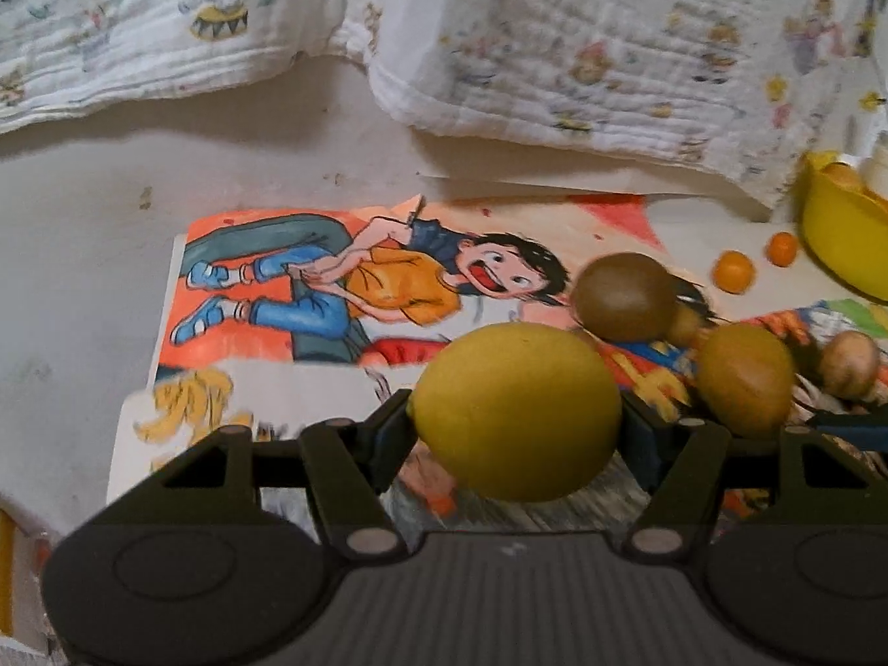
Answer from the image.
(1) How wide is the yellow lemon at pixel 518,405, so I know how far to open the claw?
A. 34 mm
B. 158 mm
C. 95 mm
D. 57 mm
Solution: D
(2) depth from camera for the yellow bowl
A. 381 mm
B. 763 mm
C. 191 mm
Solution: A
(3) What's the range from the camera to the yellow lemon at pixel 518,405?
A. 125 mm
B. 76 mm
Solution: A
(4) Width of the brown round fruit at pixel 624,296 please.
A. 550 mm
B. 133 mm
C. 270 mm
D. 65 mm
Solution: D
